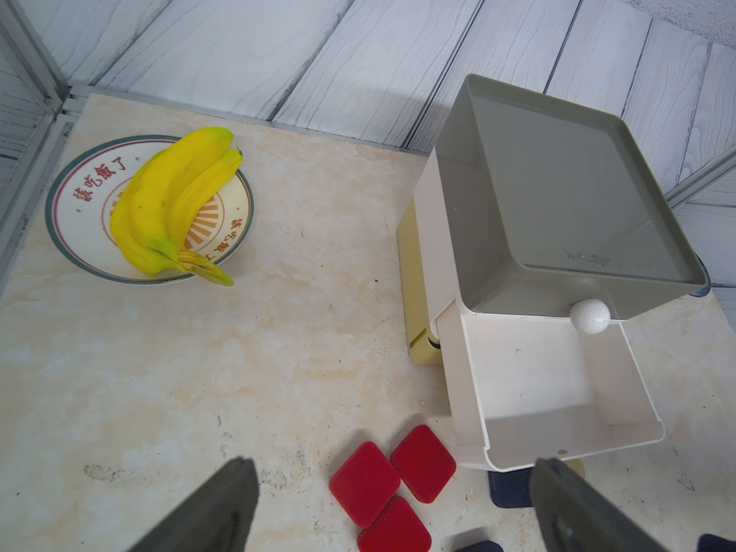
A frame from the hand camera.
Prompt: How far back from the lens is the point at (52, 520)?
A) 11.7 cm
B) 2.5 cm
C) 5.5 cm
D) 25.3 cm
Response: D)

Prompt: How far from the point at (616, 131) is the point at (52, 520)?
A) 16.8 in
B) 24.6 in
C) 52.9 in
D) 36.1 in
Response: B)

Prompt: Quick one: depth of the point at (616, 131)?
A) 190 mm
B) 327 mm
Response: B)

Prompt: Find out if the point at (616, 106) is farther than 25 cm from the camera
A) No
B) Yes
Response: B)

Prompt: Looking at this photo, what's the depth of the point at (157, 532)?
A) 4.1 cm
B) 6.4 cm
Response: B)

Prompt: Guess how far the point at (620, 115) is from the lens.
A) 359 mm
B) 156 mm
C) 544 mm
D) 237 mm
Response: C)

